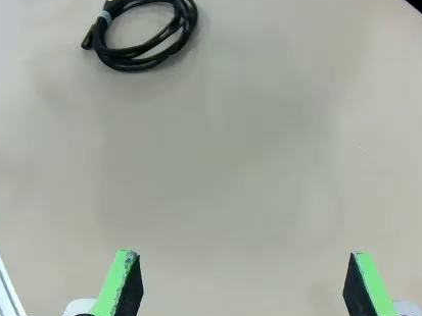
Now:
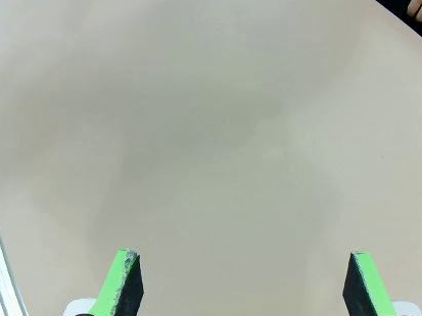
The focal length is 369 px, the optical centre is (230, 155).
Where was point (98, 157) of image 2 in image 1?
[108, 220]
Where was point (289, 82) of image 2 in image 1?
[308, 110]
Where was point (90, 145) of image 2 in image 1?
[97, 205]
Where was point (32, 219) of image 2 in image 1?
[51, 292]
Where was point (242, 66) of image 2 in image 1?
[254, 94]
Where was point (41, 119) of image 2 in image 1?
[40, 175]
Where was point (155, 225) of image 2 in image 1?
[179, 294]
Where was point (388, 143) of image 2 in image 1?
[418, 178]
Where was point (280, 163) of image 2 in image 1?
[304, 214]
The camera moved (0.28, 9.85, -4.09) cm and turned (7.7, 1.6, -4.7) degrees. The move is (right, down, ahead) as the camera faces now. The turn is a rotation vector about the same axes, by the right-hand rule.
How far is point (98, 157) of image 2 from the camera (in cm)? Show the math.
In image 1: (108, 220)
Lens distortion: too large to triangulate
Depth by eye ≈ 37.8 cm
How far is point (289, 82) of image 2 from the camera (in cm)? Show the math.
In image 1: (308, 110)
Lens distortion: small
With the camera's turn undone = (308, 110) rotated by (-7.7, -1.6, 4.7) degrees = (298, 166)
Disparity in y = 166 − 82 = 84 px
Pixels from centre = 166 − 155 = 11 px
Depth = (focal length × move down − pixels from centre × move ahead) ÷ disparity = (369 × 9.85 − 11 × (-4.09)) ÷ 84 = (3634.65 − (-44.99)) ÷ 84 = 3679.64 ÷ 84 = 43.8 cm
